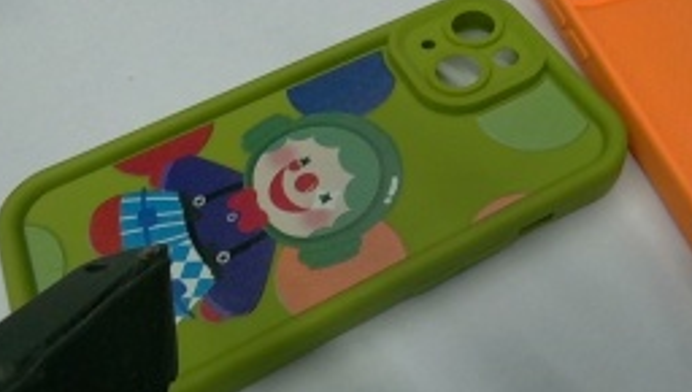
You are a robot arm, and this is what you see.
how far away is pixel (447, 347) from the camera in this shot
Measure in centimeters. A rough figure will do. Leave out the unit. 13
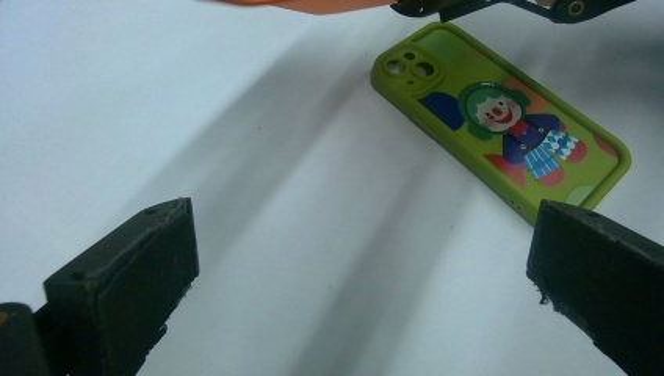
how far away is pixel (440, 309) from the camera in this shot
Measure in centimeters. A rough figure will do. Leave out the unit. 17
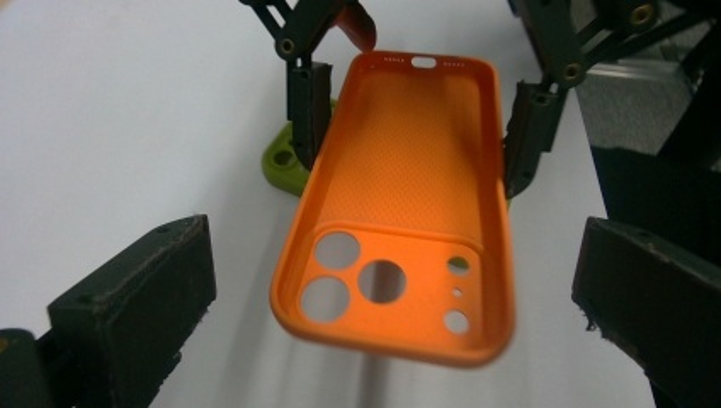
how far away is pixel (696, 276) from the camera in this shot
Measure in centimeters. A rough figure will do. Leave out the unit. 6
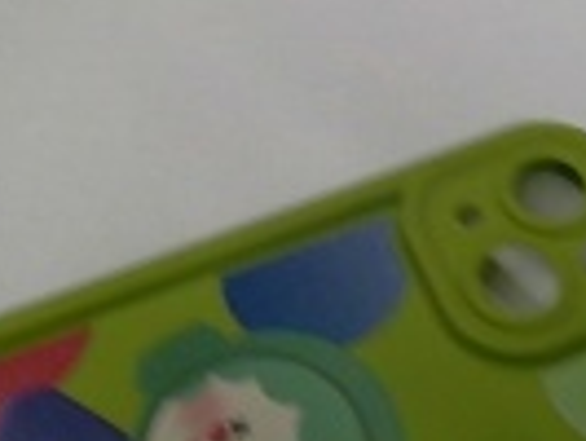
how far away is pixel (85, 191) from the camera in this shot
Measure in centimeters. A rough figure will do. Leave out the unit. 18
